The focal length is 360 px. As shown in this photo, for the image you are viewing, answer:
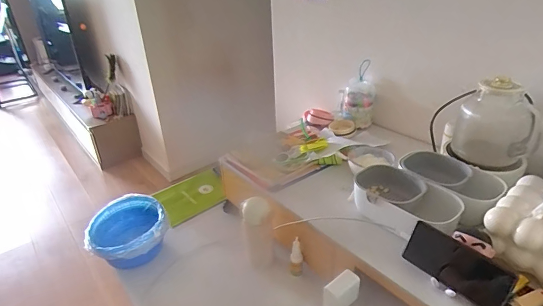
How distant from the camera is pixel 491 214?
0.633m

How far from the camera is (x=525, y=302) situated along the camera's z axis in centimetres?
56.4

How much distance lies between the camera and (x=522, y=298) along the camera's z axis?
0.567m

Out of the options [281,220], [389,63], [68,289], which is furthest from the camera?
[68,289]

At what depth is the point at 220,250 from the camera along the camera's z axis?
0.941 meters

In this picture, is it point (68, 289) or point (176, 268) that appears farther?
point (68, 289)

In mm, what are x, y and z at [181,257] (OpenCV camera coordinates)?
(-233, 270, 930)

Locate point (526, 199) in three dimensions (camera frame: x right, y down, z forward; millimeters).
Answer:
(459, 83, 647)

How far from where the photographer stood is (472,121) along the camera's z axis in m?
0.839

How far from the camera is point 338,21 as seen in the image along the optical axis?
4.364 ft

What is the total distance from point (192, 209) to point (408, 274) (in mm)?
679

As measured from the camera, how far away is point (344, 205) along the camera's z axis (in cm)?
83.6

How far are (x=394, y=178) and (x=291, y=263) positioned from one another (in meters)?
0.305

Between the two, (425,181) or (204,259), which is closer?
(425,181)

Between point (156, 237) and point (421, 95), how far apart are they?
2.678 feet

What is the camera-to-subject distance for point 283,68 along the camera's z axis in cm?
154.8

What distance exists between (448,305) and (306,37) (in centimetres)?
108.2

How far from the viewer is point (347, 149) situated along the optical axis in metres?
0.949

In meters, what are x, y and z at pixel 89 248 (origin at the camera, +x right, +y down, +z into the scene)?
(-0.432, 0.226, 0.854)

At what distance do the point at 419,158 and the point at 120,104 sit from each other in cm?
237.6

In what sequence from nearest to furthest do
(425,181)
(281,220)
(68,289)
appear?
(425,181) < (281,220) < (68,289)

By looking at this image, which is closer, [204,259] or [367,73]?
[204,259]

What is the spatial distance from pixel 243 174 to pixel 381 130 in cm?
47.5
